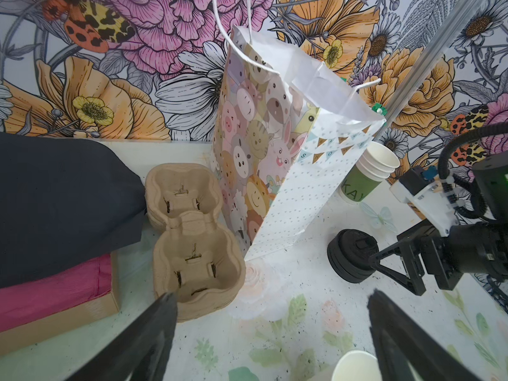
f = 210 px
1. Would nudging the camera rightward bring the black cloth seen at <62, 203> closer to the middle of the view?
No
2. Suppose the black cloth seen at <62, 203> gets bumped rightward in the photo. Does that move it toward the centre?
Yes
